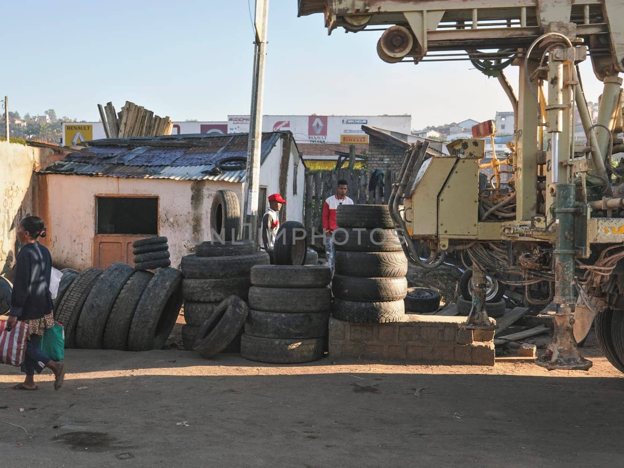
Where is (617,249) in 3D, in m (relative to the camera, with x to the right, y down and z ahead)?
(2.34, 0.12, 5.04)

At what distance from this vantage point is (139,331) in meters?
7.89

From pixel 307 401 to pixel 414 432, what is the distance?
1236 millimetres

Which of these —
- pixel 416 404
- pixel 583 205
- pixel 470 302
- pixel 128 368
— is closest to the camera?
pixel 583 205

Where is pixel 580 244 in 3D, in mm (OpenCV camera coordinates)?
(1995, 78, 4883)

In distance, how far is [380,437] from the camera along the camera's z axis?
4.78 m

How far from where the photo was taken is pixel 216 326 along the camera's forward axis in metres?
7.50

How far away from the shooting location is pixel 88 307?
7.91 m

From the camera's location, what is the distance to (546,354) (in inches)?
193

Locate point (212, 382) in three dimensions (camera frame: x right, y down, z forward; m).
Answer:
(-1.00, 1.49, 6.52)

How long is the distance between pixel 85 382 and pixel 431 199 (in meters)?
3.92

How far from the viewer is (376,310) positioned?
743 cm

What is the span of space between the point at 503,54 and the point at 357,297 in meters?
3.02

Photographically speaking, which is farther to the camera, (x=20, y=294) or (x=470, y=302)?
(x=470, y=302)

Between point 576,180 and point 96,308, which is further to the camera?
point 96,308

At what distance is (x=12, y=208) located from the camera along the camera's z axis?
469 inches

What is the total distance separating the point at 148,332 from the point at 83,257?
6.25m

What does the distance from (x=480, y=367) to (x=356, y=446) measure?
3315 millimetres

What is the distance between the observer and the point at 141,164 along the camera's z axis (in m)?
13.7

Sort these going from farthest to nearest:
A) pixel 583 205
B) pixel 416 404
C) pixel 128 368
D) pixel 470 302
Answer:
pixel 470 302 > pixel 128 368 > pixel 416 404 > pixel 583 205

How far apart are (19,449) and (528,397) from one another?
14.5ft

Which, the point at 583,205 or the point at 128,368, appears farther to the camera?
the point at 128,368

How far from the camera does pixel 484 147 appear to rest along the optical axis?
22.2 feet
